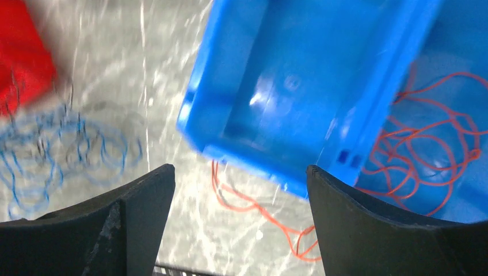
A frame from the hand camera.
remaining gripper advance to the blue bin at (299, 85): 162 mm
sideways move to the blue bin at (299, 85): 67 mm right
